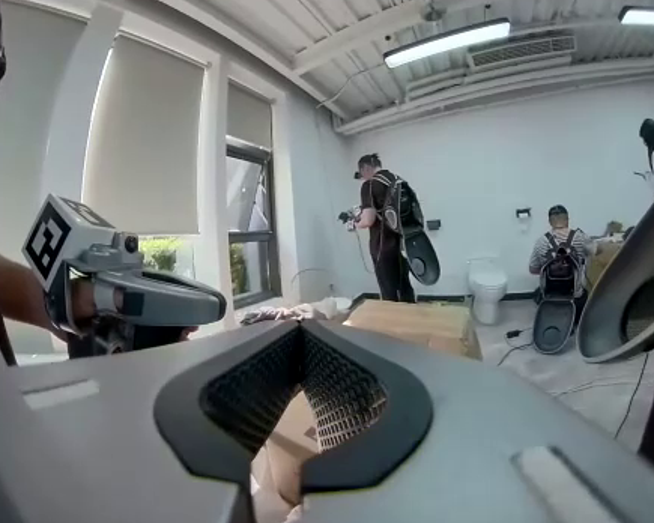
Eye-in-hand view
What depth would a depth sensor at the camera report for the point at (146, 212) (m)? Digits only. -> 1.14
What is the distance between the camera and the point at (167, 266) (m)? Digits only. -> 1.46
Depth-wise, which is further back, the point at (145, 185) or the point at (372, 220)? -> point at (372, 220)
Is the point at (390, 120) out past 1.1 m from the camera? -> yes
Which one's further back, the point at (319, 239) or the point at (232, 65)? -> point at (319, 239)
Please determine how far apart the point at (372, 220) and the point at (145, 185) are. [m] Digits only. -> 1.64
